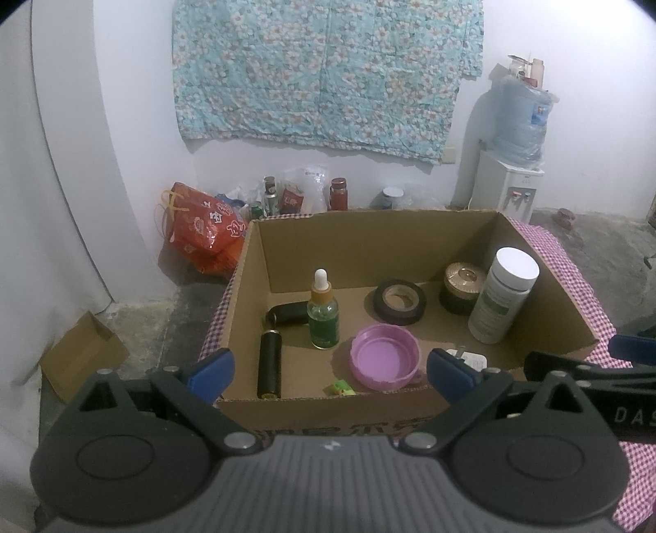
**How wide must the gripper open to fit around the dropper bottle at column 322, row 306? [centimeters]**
Approximately 3.3cm

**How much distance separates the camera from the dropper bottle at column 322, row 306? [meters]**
Approximately 0.330m

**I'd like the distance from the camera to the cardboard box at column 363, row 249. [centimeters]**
Approximately 40.1cm

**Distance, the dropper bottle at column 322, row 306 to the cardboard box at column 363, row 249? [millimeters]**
Approximately 111mm

